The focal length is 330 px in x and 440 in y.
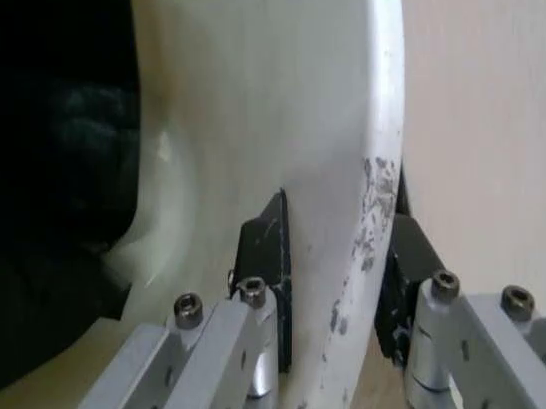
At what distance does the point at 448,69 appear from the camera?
295 mm

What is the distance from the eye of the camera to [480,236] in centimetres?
29.1

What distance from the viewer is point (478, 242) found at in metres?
0.293

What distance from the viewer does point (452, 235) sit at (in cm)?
31.6

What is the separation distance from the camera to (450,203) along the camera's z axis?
31.3 cm

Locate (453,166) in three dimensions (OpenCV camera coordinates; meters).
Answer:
(0.173, -0.027, 0.303)

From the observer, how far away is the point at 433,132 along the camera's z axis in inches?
12.47

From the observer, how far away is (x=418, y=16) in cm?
31.1

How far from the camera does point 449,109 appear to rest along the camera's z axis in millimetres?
297

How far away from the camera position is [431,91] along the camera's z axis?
31.2cm
